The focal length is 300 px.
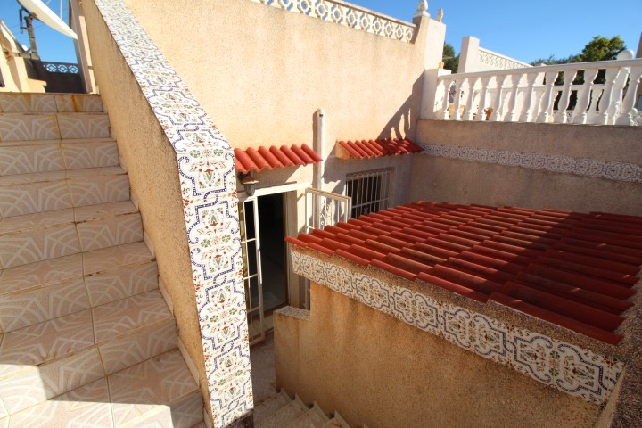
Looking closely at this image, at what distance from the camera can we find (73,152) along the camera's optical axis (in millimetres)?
3146

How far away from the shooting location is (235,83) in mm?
4371

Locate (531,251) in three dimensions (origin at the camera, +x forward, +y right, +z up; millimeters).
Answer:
(2504, 1739, -312)

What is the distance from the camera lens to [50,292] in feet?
7.21

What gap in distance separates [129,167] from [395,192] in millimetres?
5510

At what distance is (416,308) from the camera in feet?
7.03

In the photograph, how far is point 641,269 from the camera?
78.7 inches

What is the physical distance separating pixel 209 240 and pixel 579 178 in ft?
19.1

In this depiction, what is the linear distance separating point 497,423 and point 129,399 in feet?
7.63

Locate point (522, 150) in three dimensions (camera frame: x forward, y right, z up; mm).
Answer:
(5426, 3608, 1139)

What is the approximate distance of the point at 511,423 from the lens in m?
1.81

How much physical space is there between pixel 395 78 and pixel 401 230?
14.1ft

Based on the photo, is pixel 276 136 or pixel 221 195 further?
pixel 276 136

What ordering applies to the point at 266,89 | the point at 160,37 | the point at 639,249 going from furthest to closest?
the point at 266,89
the point at 160,37
the point at 639,249

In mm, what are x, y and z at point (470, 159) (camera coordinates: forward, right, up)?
(6176, 3037, 1115)

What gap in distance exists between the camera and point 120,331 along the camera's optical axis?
7.04 feet

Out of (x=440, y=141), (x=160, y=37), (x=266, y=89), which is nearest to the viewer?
(x=160, y=37)

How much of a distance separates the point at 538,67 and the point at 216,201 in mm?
5944

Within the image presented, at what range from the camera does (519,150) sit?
5.47 m

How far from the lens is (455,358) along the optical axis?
2.03 meters

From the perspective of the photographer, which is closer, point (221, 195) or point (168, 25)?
point (221, 195)

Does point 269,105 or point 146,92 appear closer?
point 146,92

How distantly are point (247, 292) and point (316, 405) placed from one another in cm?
232
